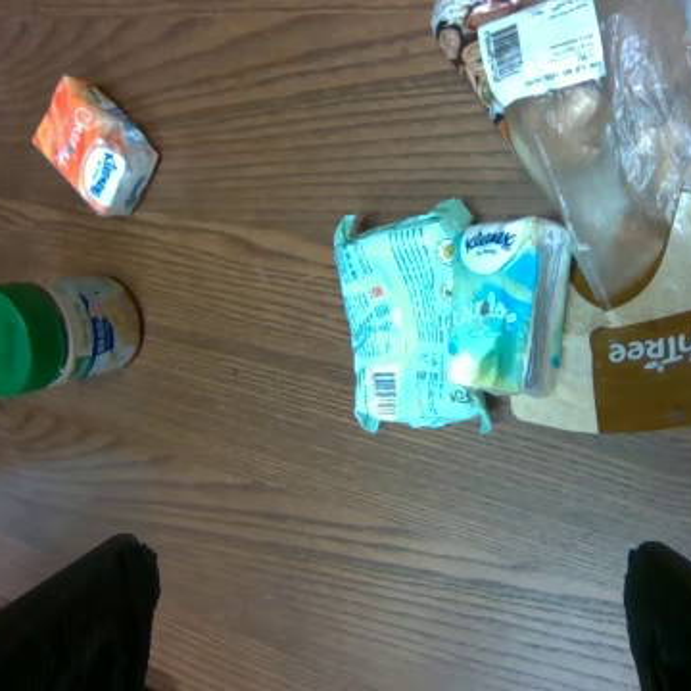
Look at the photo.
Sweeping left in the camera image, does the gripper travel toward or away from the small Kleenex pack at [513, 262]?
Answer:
away from
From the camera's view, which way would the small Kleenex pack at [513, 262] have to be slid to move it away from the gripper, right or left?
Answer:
right
